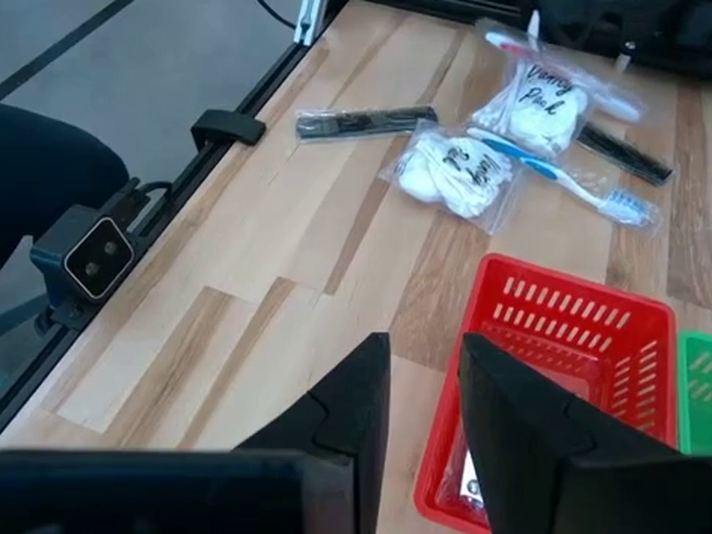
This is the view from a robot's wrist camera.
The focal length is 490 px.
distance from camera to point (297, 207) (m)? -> 0.386 metres
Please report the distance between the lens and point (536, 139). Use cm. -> 40.9 centimetres
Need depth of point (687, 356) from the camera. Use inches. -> 10.4 inches
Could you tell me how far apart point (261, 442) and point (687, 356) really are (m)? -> 0.284 metres
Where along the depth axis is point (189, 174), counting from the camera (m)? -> 0.408 metres
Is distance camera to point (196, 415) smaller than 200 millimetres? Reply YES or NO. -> NO
